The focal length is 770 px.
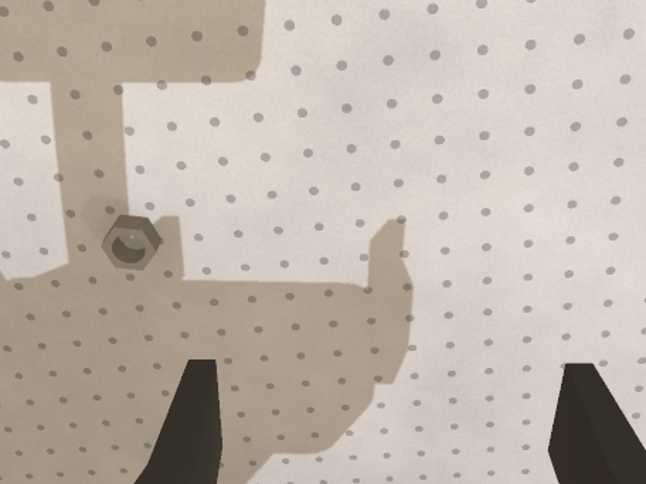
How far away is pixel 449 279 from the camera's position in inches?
8.37

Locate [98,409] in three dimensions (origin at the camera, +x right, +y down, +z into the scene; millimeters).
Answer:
(-71, 53, 244)

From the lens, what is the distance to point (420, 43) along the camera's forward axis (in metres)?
0.177

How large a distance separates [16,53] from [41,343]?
9.0 centimetres

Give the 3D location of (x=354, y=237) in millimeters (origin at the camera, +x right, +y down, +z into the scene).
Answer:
(9, -1, 206)

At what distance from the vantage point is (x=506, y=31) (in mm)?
175

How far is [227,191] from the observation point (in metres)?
0.200

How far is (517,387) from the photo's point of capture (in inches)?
9.17

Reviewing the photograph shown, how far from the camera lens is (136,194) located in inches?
7.93

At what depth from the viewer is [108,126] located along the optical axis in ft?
0.627

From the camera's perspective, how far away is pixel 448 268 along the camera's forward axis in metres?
0.211

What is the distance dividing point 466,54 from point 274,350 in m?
0.103
